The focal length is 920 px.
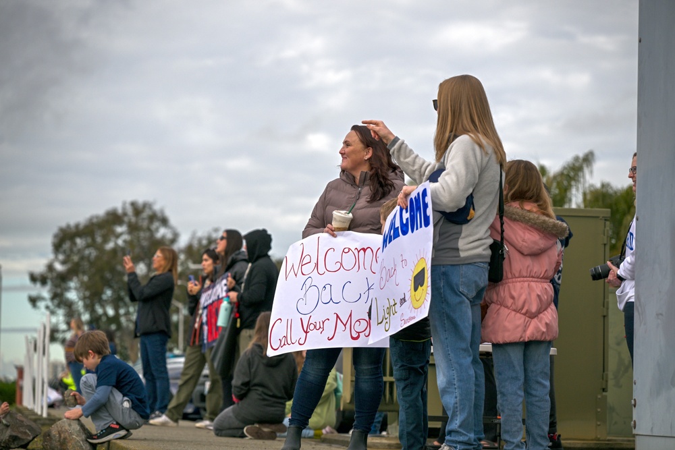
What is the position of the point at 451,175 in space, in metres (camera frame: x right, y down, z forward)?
(0.55, -0.24, 4.46)

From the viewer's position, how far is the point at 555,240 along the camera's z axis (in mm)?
5094

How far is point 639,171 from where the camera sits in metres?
3.99

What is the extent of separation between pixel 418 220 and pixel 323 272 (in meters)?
1.10

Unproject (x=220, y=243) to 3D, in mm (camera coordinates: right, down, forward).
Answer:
(-1281, 207, 10055)

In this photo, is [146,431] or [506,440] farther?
[146,431]

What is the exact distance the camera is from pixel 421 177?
4.84 m

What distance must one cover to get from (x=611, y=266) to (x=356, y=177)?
1788 mm

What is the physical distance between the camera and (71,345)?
53.0 ft

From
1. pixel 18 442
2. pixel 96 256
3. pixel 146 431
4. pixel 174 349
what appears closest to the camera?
pixel 18 442

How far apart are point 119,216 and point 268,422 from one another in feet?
162

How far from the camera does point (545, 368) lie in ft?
16.5

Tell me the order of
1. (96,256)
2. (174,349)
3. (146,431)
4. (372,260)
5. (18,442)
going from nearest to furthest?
(372,260) → (18,442) → (146,431) → (96,256) → (174,349)

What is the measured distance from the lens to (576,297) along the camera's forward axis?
770 cm

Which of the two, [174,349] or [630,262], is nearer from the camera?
[630,262]

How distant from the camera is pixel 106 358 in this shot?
7.14m

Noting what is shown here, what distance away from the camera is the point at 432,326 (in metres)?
4.54

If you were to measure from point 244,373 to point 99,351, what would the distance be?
1.73 meters

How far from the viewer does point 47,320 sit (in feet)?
39.5

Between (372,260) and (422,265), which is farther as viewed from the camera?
(372,260)

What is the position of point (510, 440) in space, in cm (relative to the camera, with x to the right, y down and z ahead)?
(91, 113, 481)

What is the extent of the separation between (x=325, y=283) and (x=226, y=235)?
4.59 metres

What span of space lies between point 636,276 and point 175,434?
539 cm
